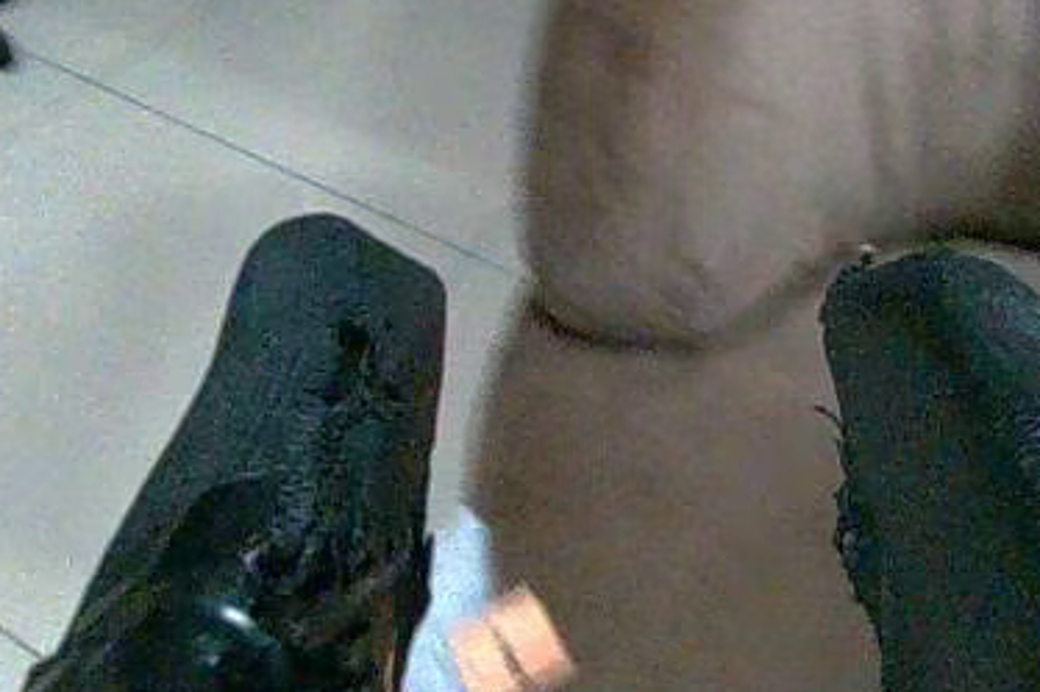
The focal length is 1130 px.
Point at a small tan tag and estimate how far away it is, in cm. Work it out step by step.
Position in the image: (513, 651)
Endpoints: (462, 680), (555, 629)
Apparent span = sqrt((555 - 462)^2 + (680 - 629)^2) = 106 px
Actual span: about 4.8 cm
Distance = focal length * actual span / apparent span = 1130 * 4.8 / 106 = 51.2 cm
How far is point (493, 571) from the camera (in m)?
0.565
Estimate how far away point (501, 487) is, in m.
0.596
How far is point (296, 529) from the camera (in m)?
0.059
